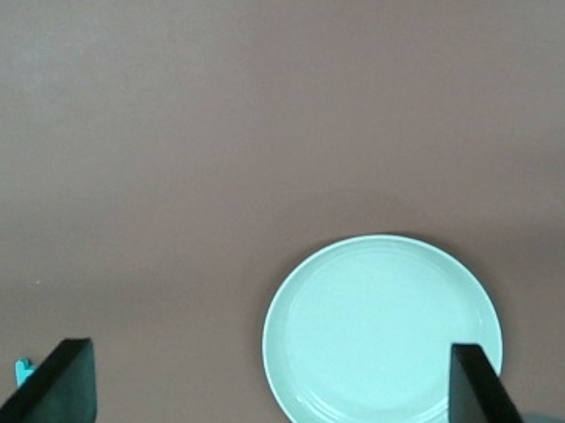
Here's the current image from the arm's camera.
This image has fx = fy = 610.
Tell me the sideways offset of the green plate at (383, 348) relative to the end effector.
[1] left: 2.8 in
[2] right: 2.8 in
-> 2
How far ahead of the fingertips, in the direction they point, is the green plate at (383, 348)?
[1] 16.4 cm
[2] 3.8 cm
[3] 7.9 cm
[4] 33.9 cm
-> 4
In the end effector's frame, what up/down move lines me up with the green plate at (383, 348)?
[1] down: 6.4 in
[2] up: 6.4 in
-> 1
